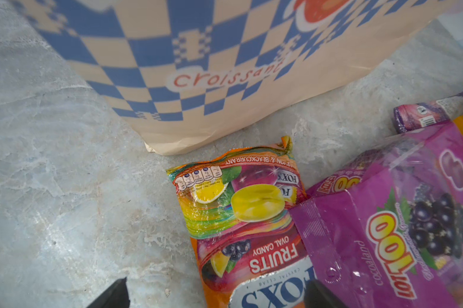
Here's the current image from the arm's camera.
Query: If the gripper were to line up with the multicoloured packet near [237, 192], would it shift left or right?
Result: right
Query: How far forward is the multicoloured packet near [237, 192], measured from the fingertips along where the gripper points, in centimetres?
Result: about 8.6 cm
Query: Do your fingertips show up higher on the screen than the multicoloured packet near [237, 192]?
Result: no
